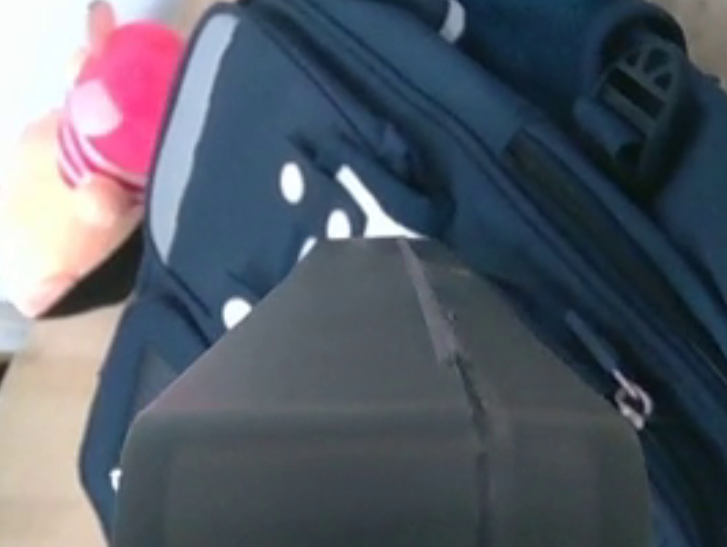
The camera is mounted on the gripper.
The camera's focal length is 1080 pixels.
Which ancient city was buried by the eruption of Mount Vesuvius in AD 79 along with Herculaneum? Pompeii was buried by that eruption along with Herculaneum.
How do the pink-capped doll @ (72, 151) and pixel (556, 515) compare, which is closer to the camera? pixel (556, 515)
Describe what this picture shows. A dark gripper part is in front of a navy bag with a buckle and zip, with a pink and peach soft-looking object beside it on a light wood-coloured surface.
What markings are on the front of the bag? White spots and a white forked shape
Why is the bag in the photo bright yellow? The bag isn't yellow; it is dark navy blue.
